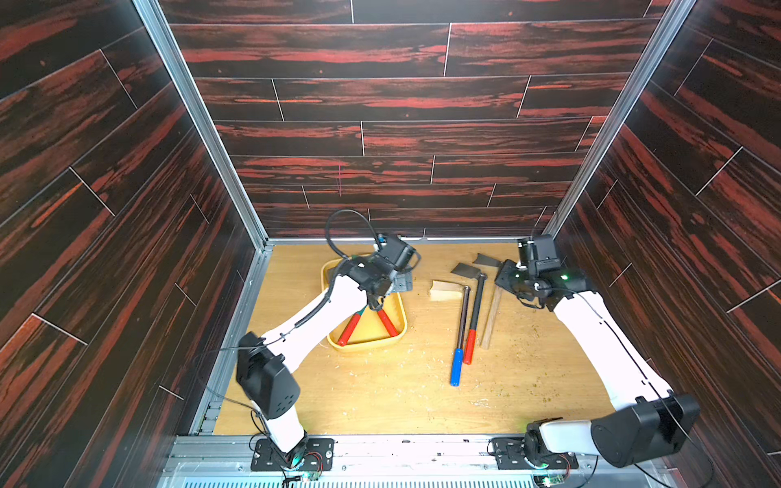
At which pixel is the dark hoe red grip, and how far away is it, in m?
(459, 268), 1.069 m
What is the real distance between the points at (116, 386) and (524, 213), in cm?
130.3
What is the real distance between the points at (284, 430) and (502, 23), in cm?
101.1
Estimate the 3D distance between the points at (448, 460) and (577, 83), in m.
1.04
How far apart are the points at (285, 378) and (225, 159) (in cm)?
82.7
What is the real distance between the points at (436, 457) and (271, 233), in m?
1.01
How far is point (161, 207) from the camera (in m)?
0.73
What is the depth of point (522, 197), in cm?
109.3
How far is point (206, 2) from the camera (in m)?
0.68
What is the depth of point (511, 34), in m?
0.71
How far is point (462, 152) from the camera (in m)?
0.95
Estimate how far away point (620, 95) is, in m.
0.83
